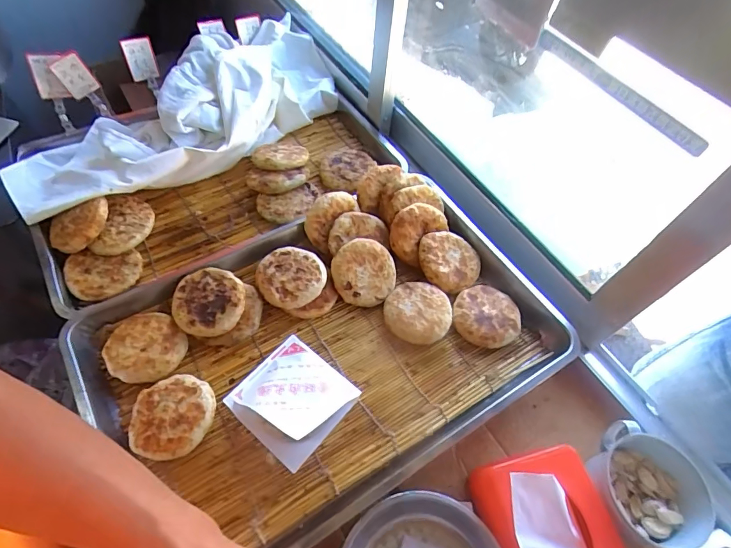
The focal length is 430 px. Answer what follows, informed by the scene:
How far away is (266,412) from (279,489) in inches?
3.40

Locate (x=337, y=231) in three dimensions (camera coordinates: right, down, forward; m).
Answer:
(-0.040, -0.060, 0.613)

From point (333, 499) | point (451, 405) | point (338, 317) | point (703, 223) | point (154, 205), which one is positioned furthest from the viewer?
point (154, 205)

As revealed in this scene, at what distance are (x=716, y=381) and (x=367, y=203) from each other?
1.748 ft

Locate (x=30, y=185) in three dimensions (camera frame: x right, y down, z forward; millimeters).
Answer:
(-491, -130, 631)

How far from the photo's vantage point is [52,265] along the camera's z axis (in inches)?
22.35

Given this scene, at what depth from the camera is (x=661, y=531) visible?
1.458ft

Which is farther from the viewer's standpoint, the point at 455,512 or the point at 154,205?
the point at 154,205

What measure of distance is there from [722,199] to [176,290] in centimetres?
60.5

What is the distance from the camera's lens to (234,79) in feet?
2.65

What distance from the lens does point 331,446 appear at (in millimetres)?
515

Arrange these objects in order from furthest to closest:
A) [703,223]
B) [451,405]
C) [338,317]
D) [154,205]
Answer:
[154,205] → [338,317] → [451,405] → [703,223]

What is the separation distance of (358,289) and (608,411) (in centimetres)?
36.4

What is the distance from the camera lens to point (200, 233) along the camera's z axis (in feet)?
2.12

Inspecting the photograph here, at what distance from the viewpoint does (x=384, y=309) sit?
59.4cm

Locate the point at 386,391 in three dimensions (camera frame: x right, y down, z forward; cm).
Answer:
(2.8, 15.1, 55.5)

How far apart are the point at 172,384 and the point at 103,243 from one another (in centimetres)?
23.0

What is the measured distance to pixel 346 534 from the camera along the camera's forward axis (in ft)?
1.49

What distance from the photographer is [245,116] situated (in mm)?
731

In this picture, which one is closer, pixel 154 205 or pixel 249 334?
pixel 249 334

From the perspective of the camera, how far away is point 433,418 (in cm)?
53.0

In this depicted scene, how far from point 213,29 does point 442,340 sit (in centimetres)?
84.2

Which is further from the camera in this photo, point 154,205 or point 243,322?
point 154,205
